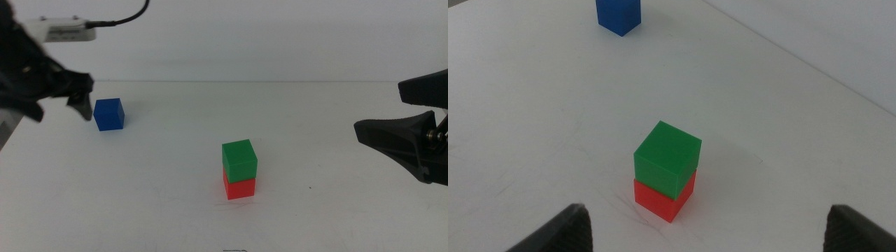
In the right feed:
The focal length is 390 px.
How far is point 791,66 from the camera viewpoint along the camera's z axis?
61.4 centimetres

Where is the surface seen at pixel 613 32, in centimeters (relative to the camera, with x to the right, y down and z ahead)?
(-9.3, -15.2, 63.3)

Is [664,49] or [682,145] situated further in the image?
[664,49]

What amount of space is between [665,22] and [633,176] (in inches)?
11.81

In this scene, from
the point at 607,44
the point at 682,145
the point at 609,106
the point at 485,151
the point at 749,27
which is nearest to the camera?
the point at 682,145

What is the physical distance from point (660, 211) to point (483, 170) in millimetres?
218

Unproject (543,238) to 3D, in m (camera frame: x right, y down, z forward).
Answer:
(-0.030, 0.026, 0.091)

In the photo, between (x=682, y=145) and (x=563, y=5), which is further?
(x=563, y=5)

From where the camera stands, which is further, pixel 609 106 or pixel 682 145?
pixel 609 106

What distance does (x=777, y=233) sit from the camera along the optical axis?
1.459 feet

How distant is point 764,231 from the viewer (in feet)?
1.460

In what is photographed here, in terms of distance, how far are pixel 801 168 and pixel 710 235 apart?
0.158 metres

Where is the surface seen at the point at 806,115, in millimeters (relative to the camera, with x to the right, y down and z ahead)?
(196, -16, 556)

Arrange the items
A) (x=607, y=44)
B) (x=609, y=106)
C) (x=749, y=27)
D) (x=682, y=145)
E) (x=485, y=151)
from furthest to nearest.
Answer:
(x=749, y=27), (x=607, y=44), (x=609, y=106), (x=485, y=151), (x=682, y=145)

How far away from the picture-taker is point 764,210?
46.1 centimetres

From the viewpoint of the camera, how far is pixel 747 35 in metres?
0.652

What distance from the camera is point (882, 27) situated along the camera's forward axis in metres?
0.509

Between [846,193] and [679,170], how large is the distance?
0.246 meters

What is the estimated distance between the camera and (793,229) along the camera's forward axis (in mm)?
449

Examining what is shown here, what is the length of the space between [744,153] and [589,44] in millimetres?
296

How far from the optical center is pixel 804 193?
48.0 cm

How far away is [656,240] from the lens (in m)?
0.429

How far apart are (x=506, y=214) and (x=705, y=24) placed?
424mm
